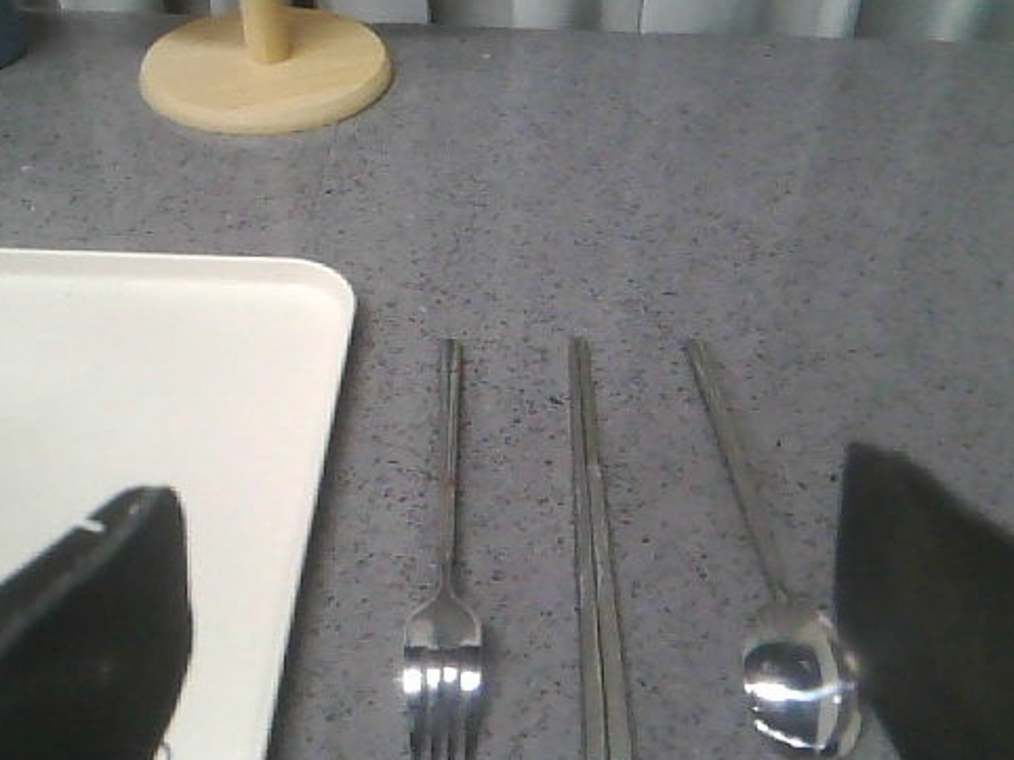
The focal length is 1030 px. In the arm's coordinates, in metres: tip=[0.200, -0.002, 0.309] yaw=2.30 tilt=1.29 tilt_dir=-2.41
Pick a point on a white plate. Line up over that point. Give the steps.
White plate: pixel (17, 384)
Spot straight below the gripper: below the picture
Error right in the picture ≈ -0.200 m
Error up in the picture ≈ 0.234 m
Picture right, in the arm's axes = (cos(yaw), sin(yaw)) = (cos(2.30), sin(2.30)) = (-0.666, 0.746)
Picture up, in the arm's axes = (-sin(yaw), cos(yaw)) = (-0.746, -0.666)
Move = error right · picture right + error up · picture up = -0.200 · (-0.666, 0.746) + 0.234 · (-0.746, -0.666) = (-0.041, -0.305) m
Goal = tip + move = (0.200, -0.002) + (-0.041, -0.305) = (0.159, -0.307) m
Length of the move = √((-0.041)² + (-0.305)²) = 0.308 m
Lined up before moving (within 0.02 m)? 0.308 ≥ 0.02, so no
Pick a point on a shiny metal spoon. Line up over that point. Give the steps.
Shiny metal spoon: pixel (798, 674)
Spot straight below the gripper: below the picture
Error right in the picture ≈ 0.085 m
Error up in the picture ≈ 0.113 m
Picture right, in the arm's axes = (cos(yaw), sin(yaw)) = (cos(2.30), sin(2.30)) = (-0.666, 0.746)
Picture up, in the arm's axes = (-sin(yaw), cos(yaw)) = (-0.746, -0.666)
Move = error right · picture right + error up · picture up = 0.085 · (-0.666, 0.746) + 0.113 · (-0.746, -0.666) = (-0.141, -0.012) m
Goal = tip + move = (0.200, -0.002) + (-0.141, -0.012) = (0.059, -0.014) m
Length of the move = √((-0.141)² + (-0.012)²) = 0.142 m
Lined up before moving (within 0.02 m)? 0.142 ≥ 0.02, so no
